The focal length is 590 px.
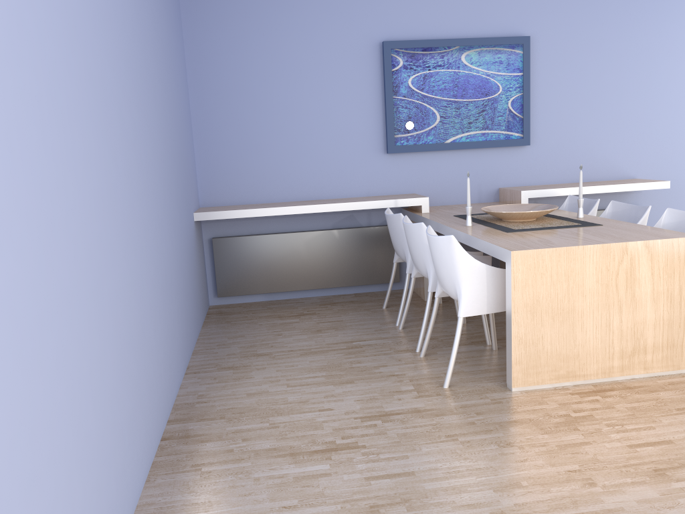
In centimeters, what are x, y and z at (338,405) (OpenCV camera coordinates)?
(-2, 73, 294)

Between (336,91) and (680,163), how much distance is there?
3.22 metres

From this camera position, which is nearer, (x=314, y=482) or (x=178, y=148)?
(x=314, y=482)

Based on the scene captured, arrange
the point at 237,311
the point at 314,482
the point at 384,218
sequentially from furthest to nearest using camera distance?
the point at 384,218
the point at 237,311
the point at 314,482

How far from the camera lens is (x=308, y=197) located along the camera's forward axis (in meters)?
5.03

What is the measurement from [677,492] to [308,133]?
12.2 ft

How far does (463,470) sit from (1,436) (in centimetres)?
166

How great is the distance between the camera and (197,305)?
4.27 meters

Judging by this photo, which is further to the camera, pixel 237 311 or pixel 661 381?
pixel 237 311

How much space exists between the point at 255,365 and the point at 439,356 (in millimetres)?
1101

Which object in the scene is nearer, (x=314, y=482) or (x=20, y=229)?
(x=20, y=229)

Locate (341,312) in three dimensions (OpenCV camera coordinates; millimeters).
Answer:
(-8, 434, 4613)

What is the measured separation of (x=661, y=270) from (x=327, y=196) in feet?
9.04

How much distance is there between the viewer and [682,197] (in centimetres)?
547

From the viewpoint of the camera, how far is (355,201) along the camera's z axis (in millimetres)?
4647

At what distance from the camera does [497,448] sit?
2.44 meters

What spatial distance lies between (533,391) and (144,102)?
241 centimetres

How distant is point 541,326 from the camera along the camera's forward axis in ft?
9.67

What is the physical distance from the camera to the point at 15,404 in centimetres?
126

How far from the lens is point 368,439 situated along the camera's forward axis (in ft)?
8.46

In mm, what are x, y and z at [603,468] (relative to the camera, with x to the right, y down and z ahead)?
(990, 802, 2248)

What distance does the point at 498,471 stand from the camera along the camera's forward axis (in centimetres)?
227

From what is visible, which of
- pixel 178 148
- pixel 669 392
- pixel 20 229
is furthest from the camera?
pixel 178 148
